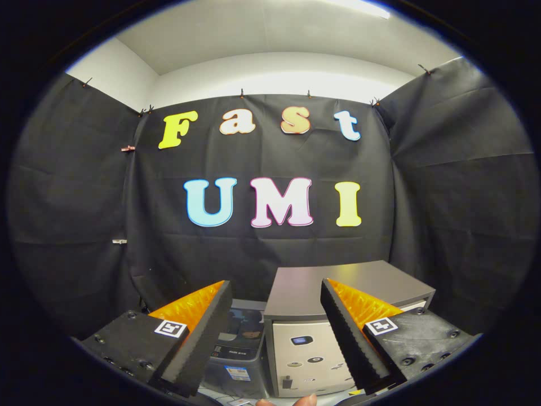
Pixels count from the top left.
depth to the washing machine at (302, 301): 32.0 centimeters.
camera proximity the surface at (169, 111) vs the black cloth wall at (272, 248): The black cloth wall at (272, 248).
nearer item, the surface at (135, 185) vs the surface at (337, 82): The surface at (135, 185).
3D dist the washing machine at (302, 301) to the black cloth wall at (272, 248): 61.6 centimeters.
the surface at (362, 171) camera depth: 102.7 centimeters.
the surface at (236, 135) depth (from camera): 104.9 centimeters.
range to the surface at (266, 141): 104.7 centimeters.
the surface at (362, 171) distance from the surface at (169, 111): 146.6 centimeters.
